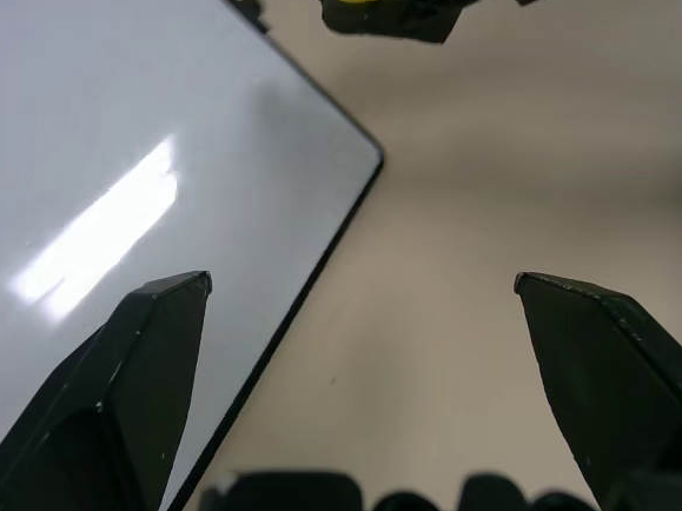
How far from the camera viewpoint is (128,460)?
0.06m

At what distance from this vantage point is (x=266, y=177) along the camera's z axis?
238mm

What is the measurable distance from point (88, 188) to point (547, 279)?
172mm

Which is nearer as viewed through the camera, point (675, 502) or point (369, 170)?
point (675, 502)

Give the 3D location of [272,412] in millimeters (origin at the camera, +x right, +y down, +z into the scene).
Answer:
(-28, 65, 193)

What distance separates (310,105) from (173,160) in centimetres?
9.9

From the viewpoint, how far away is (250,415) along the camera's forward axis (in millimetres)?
189

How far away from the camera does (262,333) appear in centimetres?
20.5

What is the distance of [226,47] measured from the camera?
256mm

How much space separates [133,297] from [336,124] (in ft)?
0.74

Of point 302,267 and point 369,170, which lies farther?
point 369,170

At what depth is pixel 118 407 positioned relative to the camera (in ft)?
0.20

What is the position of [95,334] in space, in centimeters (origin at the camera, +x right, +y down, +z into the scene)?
(-3.7, 1.2, 6.9)

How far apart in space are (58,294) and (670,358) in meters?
0.18

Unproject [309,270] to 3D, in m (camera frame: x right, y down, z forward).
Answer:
(-0.016, 0.007, 0.231)

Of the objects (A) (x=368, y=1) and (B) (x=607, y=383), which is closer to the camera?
(B) (x=607, y=383)

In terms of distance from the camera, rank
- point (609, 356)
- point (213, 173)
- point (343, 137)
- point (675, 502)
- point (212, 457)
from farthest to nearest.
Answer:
point (343, 137) > point (213, 173) > point (212, 457) > point (609, 356) > point (675, 502)

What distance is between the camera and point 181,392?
83 millimetres

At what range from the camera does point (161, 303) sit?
0.245 ft

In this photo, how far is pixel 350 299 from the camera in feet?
0.77

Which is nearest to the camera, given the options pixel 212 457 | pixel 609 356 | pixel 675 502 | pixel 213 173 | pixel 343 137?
pixel 675 502

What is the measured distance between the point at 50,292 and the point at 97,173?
5.4cm

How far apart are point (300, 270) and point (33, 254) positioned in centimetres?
11.3
